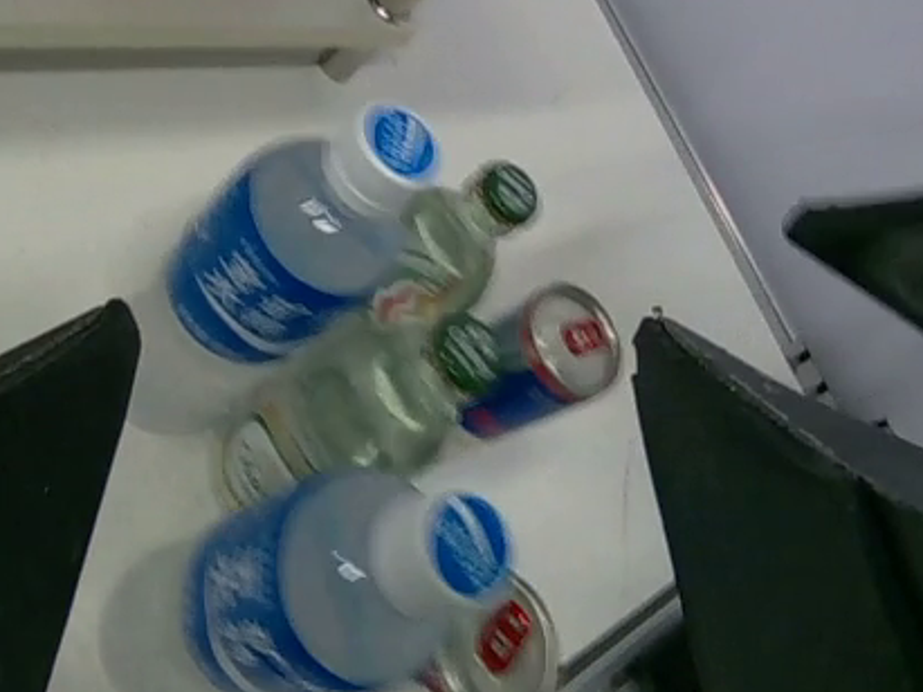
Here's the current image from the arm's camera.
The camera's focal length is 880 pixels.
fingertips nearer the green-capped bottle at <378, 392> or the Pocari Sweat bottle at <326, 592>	the Pocari Sweat bottle
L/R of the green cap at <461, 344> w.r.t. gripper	right
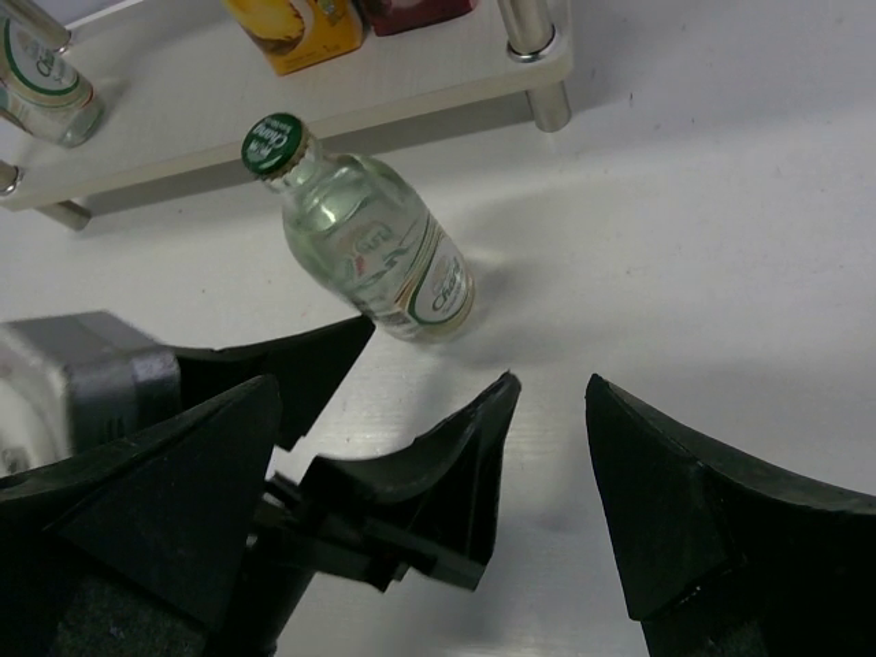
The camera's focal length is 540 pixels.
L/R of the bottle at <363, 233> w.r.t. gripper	left
